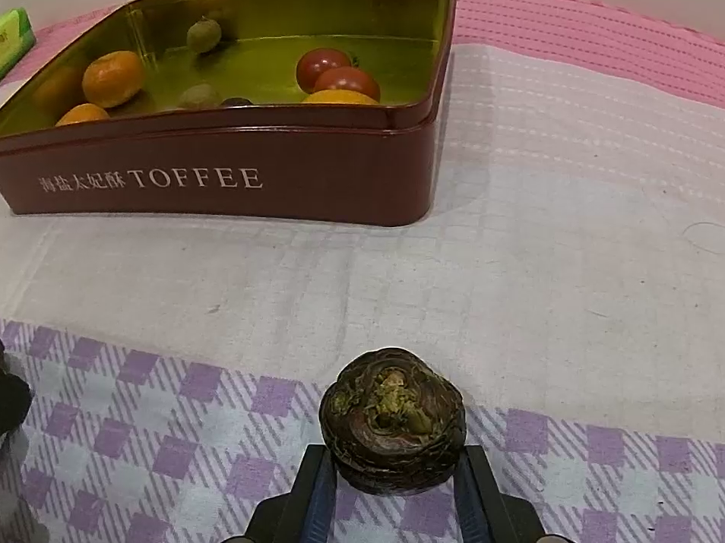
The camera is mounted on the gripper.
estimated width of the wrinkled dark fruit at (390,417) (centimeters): 4
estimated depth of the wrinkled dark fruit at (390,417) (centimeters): 11
